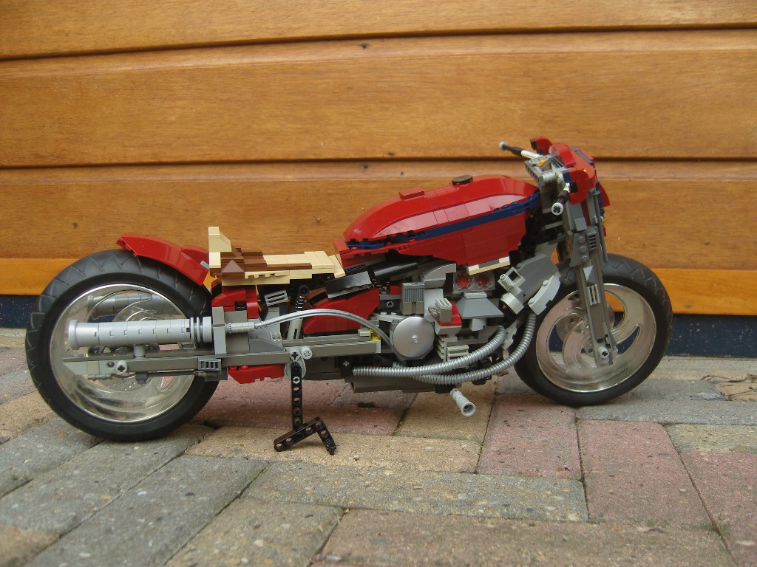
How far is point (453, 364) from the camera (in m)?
0.556
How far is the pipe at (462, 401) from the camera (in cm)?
55.6
